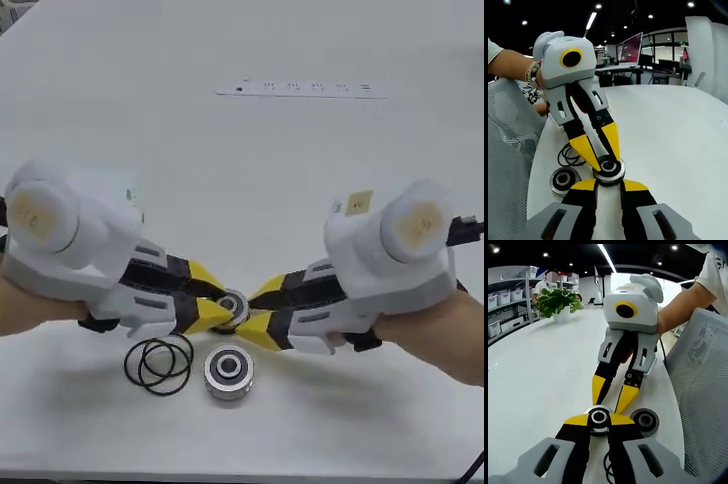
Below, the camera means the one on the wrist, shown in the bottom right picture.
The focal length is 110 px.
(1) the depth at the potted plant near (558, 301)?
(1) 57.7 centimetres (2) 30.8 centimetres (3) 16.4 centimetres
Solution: (1)
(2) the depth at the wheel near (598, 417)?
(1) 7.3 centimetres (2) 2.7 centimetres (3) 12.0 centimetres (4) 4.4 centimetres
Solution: (3)
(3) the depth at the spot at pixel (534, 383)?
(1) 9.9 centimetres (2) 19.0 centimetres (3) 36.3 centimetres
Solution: (2)
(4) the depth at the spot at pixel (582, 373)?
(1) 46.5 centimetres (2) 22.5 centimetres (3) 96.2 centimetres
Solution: (2)
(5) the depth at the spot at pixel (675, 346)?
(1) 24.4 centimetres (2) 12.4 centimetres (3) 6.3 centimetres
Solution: (1)
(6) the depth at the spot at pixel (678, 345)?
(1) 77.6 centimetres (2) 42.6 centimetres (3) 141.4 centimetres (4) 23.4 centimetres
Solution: (4)
